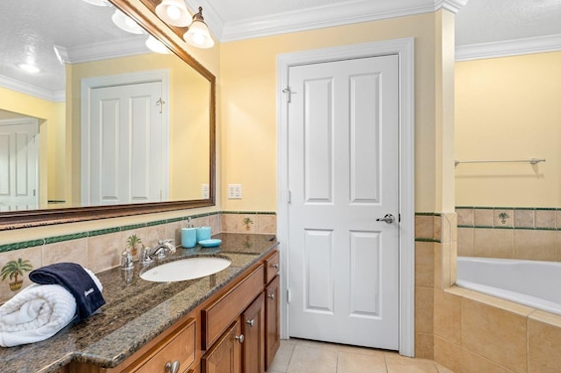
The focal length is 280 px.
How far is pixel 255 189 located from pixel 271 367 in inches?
47.9

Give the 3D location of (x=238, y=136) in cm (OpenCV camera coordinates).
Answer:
(-33, -39, 218)

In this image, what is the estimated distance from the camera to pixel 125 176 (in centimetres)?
134

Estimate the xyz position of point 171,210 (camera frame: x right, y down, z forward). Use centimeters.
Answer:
(-64, 14, 162)

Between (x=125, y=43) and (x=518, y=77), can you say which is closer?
(x=125, y=43)

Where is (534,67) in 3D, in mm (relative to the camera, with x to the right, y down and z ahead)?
(2166, -1014, 2345)

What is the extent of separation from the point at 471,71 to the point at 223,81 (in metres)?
2.20

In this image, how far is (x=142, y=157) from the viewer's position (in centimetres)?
144

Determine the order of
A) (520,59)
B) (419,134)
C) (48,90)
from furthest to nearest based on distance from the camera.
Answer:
(520,59) → (419,134) → (48,90)

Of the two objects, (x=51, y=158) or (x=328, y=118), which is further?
(x=328, y=118)

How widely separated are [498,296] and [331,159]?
130 centimetres

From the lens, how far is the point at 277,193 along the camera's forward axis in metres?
2.08

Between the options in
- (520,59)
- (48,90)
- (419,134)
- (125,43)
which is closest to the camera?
(48,90)

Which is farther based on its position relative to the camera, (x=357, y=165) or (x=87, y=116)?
(x=357, y=165)

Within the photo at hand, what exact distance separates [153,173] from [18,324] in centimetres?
97

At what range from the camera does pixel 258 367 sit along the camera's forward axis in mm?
1428

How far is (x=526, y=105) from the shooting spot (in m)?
2.36

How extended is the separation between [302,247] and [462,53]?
2.24 meters

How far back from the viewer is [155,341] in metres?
0.73

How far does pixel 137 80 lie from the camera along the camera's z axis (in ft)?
4.68

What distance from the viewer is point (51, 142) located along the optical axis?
1022 mm

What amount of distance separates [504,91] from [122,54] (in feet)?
9.58

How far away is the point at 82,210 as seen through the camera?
113 centimetres
